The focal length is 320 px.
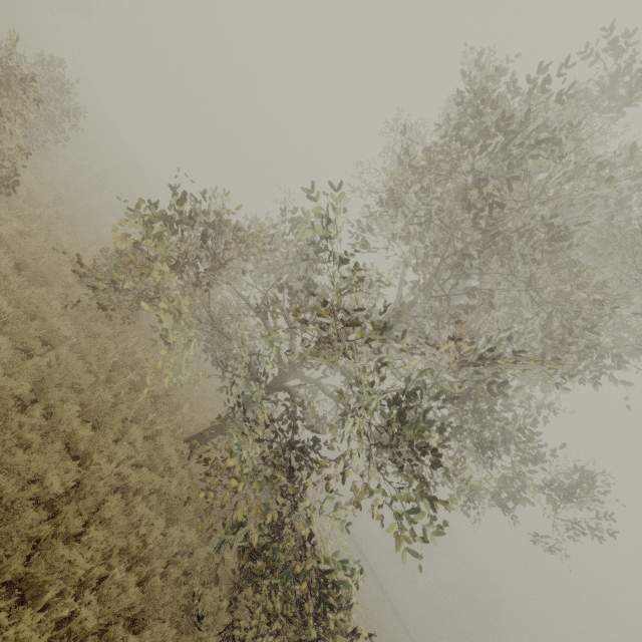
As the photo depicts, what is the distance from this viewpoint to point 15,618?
4.07 m

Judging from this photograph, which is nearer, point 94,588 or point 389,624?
point 94,588

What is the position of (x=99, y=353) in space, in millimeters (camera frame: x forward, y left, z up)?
(9055, 6239, -920)

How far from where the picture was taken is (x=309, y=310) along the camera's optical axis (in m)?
8.23

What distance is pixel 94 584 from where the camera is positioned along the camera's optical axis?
536 cm

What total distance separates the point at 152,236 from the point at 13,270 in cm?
393

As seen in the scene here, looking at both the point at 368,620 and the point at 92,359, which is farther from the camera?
the point at 368,620

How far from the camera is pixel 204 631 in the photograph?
6.54m

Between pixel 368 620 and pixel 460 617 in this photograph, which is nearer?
pixel 368 620

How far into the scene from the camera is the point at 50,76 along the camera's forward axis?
39.4 ft

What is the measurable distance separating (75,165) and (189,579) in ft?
63.7

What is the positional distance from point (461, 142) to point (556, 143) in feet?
4.73

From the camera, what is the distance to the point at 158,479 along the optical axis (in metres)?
8.32

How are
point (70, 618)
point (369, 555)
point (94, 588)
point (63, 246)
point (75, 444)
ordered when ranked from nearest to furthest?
point (70, 618), point (94, 588), point (75, 444), point (63, 246), point (369, 555)

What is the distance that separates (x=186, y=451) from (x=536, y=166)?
13.4 m

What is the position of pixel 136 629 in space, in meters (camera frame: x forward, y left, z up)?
(5.85, 3.35, -5.62)

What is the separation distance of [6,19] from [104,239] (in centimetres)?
2240

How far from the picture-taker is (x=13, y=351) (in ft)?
22.2

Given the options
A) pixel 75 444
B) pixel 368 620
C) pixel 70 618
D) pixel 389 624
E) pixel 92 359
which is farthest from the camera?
pixel 389 624

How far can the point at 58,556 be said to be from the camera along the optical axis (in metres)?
4.70

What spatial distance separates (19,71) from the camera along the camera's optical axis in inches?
286
